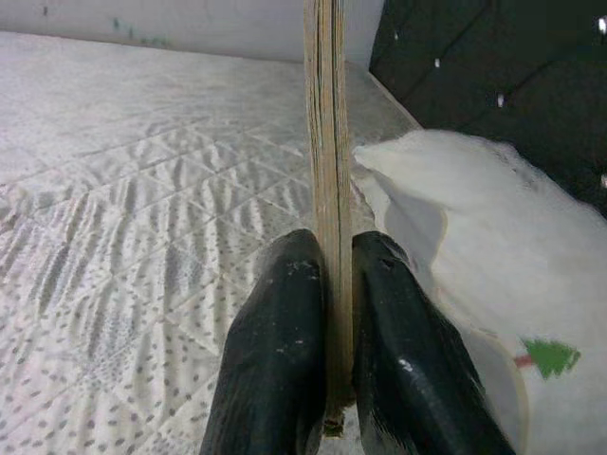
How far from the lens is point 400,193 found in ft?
1.888

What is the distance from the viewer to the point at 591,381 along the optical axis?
1.133 feet

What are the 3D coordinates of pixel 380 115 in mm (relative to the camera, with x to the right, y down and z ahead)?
(208, -305, 1053)

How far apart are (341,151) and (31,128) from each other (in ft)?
2.838

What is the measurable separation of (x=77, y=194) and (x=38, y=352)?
0.286 metres

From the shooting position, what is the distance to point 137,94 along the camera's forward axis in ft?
3.028

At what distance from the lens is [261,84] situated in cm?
109.0

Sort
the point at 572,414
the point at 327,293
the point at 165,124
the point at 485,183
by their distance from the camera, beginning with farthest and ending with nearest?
the point at 165,124, the point at 485,183, the point at 572,414, the point at 327,293

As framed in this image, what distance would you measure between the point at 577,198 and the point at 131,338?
0.696 metres

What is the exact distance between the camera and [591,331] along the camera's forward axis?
0.370m

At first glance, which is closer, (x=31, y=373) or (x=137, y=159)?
(x=31, y=373)

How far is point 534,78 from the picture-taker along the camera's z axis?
70.0 cm

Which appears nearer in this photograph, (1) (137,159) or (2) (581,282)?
(2) (581,282)

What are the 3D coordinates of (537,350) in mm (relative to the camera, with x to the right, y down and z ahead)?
(224, 120, 368)

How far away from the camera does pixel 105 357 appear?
1.356 ft

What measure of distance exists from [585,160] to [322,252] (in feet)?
2.321

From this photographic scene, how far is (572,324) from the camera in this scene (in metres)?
0.376

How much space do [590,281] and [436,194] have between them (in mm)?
205

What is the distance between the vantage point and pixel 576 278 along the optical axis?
40.8 cm

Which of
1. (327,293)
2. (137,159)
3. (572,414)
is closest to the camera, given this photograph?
(327,293)

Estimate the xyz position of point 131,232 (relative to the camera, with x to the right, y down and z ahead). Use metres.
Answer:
(-0.256, 0.010, 0.564)

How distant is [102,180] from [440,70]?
81.4cm

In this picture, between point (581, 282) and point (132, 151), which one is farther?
point (132, 151)
